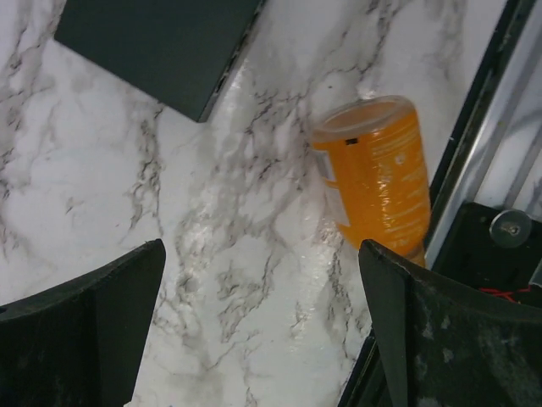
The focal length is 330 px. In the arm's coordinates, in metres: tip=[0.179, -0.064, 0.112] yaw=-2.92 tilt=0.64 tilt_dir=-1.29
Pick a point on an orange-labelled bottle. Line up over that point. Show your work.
Orange-labelled bottle: at (367, 147)
Where the gripper would land: (272, 201)
Error right in the picture ≈ 0.054 m
Error up in the picture ≈ 0.042 m
Picture right, in the arm's axes = (cos(yaw), sin(yaw)) = (cos(-2.92), sin(-2.92)) = (-0.976, -0.220)
Picture up, in the arm's axes = (-sin(yaw), cos(yaw)) = (0.220, -0.976)
Move = error right × picture right + error up × picture up = 0.054 × (-0.976, -0.220) + 0.042 × (0.220, -0.976) = (-0.043, -0.053) m
Goal = tip + move = (0.179, -0.064) + (-0.043, -0.053) = (0.136, -0.117) m
Length of the move = √((-0.043)² + (-0.053)²) = 0.068 m
Already lined up (within 0.02 m)? 0.068 ≥ 0.02, so no
